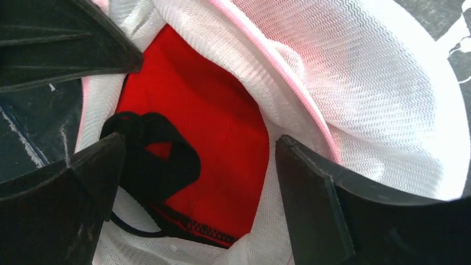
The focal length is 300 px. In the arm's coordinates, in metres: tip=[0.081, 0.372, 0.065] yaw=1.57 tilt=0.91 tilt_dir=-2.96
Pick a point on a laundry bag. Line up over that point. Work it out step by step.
Laundry bag: at (287, 54)
Spot straight below the gripper: (206, 137)
Gap right in the picture ≈ 0.044 m
Gap up in the picture ≈ 0.040 m
Picture right, in the arm's axes = (cos(yaw), sin(yaw)) = (cos(1.57), sin(1.57)) = (0.001, 1.000)
Picture up, in the arm's axes = (-sin(yaw), cos(yaw)) = (-1.000, 0.001)
Move = gap right × picture right + gap up × picture up = 0.044 × (0.001, 1.000) + 0.040 × (-1.000, 0.001) = (-0.040, 0.044) m
New position = tip + move = (0.081, 0.372) + (-0.040, 0.044) = (0.041, 0.416) m
Distance to move = √((-0.040)² + 0.044²) = 0.059 m
Lined up to begin with (within 0.02 m)? 0.059 ≥ 0.02, so no
